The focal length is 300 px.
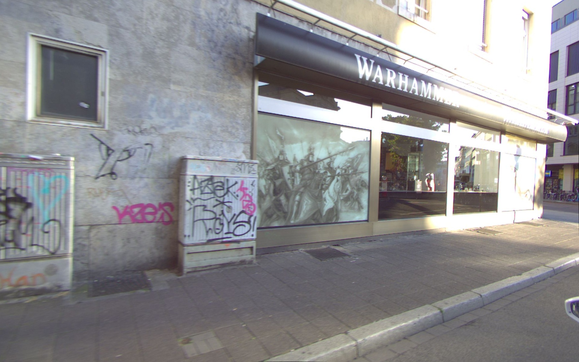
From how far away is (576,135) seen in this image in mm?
54914

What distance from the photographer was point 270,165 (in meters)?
5.27

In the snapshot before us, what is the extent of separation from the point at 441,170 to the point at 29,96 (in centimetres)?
881

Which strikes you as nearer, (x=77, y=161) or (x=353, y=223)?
(x=77, y=161)

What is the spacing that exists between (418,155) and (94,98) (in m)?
8.18

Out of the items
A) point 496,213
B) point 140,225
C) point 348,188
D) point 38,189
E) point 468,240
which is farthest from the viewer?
point 496,213

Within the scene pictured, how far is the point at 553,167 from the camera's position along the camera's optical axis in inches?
1457

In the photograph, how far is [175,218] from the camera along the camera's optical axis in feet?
14.4

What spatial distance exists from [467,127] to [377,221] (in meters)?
5.65

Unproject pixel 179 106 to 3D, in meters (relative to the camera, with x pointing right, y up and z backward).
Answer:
(-1.64, 1.08, -4.34)

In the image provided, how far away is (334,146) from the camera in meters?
6.06

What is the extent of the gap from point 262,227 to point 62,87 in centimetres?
329

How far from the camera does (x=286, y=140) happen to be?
5402 mm

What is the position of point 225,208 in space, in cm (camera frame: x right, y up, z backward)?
(-100, -36, -445)

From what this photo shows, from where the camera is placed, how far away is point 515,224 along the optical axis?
9774 millimetres

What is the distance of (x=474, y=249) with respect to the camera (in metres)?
6.23

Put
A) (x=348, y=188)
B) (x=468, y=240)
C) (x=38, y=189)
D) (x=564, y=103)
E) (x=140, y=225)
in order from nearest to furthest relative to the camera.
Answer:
(x=38, y=189), (x=140, y=225), (x=348, y=188), (x=468, y=240), (x=564, y=103)

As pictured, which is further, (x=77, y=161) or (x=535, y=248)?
(x=535, y=248)

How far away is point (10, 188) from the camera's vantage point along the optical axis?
3.09 m

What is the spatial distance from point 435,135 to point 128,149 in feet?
23.9

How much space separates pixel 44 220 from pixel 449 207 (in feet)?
28.5

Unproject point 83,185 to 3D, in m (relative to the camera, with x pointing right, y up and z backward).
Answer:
(-2.65, -0.03, -3.77)

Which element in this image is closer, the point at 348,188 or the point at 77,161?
the point at 77,161
